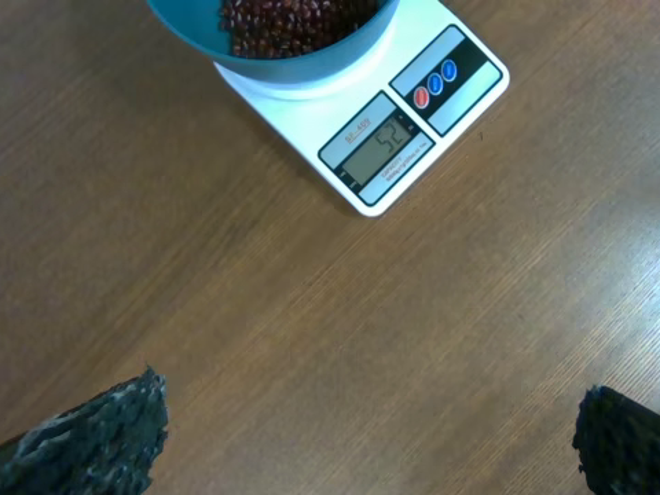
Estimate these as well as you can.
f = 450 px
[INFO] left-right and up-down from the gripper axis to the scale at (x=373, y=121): 0.4 cm left, 1.2 cm up
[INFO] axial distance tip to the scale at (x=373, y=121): 26.0 cm
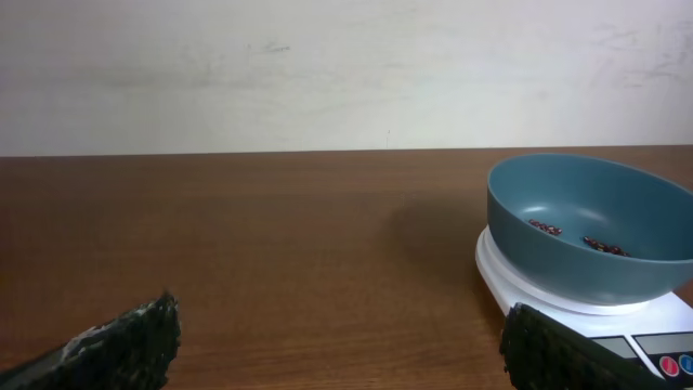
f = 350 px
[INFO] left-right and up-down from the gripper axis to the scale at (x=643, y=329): 23.3 cm right, 14.3 cm down
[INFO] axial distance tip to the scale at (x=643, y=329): 12.9 cm
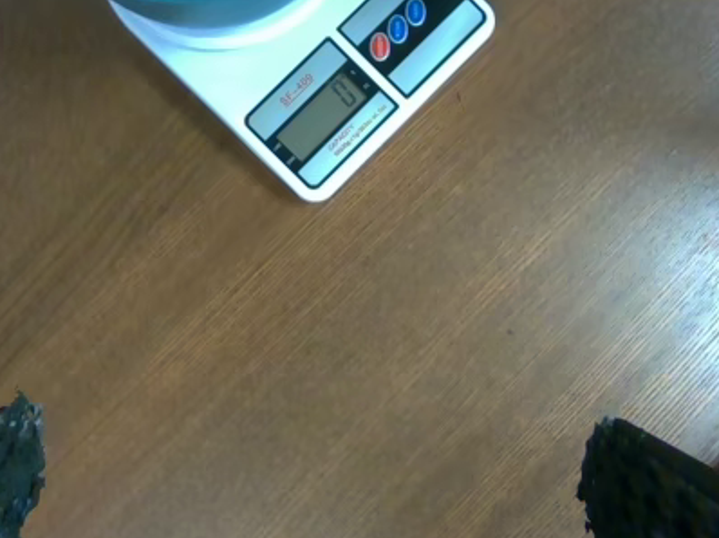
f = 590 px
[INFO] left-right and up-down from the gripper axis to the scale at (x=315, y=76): 0.4 cm left, 0.9 cm up
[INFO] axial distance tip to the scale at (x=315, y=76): 26.1 cm
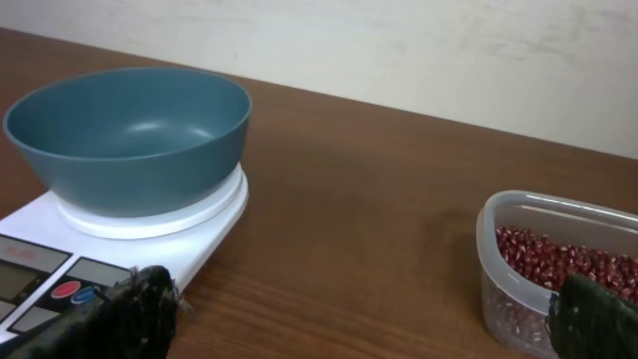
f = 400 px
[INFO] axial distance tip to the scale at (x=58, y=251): 15.1 cm
